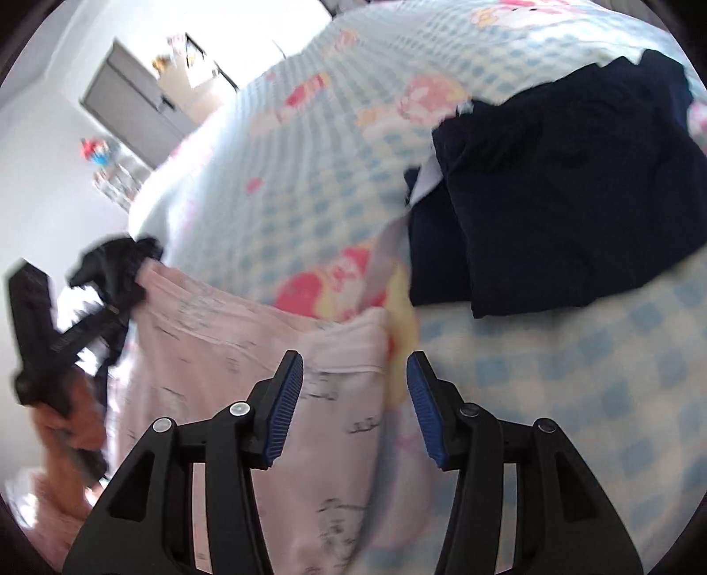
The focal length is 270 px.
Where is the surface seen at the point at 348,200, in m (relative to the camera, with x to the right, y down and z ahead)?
(-0.003, -0.072, 0.217)

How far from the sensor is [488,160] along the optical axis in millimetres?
117

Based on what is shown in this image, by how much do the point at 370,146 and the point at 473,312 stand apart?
0.654ft

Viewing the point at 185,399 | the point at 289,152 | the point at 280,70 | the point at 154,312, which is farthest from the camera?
the point at 280,70

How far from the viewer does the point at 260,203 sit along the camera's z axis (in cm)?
29.6

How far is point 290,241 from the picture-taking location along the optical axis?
231 millimetres

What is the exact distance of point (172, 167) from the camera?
827 millimetres

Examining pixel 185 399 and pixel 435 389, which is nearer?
pixel 435 389

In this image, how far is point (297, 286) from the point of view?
202 millimetres

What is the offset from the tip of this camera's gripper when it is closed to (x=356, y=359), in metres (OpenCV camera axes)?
(0.001, 0.000, 0.006)

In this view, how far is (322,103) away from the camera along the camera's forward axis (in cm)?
39.0

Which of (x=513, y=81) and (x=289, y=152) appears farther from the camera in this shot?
(x=289, y=152)

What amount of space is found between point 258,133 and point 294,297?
45.7 centimetres

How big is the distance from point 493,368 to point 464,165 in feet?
0.341

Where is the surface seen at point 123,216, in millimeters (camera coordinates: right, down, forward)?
(-2260, -704, 1914)

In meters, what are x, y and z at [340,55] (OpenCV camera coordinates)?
(-0.030, -0.588, 0.501)

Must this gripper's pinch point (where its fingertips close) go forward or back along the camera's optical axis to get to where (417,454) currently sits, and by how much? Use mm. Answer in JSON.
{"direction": "back", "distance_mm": 28}

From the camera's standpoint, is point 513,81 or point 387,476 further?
point 513,81

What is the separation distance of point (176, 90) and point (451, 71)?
2.187 m

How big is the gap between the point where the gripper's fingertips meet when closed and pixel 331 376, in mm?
17

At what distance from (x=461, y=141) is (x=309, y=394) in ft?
0.530

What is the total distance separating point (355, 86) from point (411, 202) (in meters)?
0.345

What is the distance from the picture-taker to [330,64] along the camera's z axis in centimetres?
49.4

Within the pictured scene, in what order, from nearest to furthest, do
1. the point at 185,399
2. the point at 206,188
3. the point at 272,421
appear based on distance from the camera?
the point at 272,421 < the point at 185,399 < the point at 206,188

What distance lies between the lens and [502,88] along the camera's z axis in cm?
17.9

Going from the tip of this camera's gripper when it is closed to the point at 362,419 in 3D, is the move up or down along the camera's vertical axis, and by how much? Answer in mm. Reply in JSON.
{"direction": "down", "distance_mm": 26}

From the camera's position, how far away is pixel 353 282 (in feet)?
0.571
